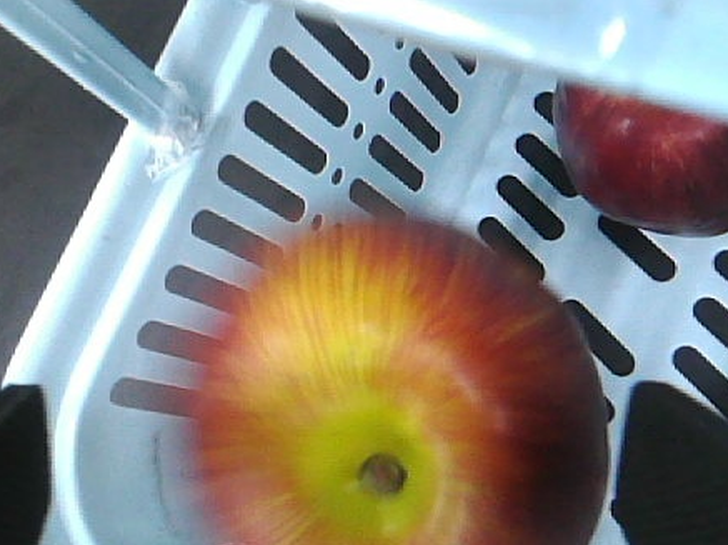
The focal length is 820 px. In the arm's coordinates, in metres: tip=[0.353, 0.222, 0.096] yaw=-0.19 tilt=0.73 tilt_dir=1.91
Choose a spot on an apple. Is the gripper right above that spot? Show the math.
Apple: at (395, 474)
Going straight down, the gripper lands at: (391, 447)
Gap right in the image: about 0.000 m
Gap up in the image: about -0.004 m
Image right, in the arm's axes = (cos(yaw), sin(yaw)) = (cos(-0.19), sin(-0.19)) = (0.982, -0.189)
Image up, in the arm's axes = (-sin(yaw), cos(yaw)) = (0.189, 0.982)
Move = gap right * image right + gap up * image up = 0.000 * (0.982, -0.189) + (-0.004) * (0.189, 0.982) = (-0.001, -0.004) m
New position = tip + move = (0.353, 0.222) + (-0.001, -0.004) = (0.352, 0.218) m
Distance to move = sqrt((-0.001)^2 + (-0.004)^2) = 0.004 m
Lined up (within 0.02 m)? 0.004 < 0.02, so yes
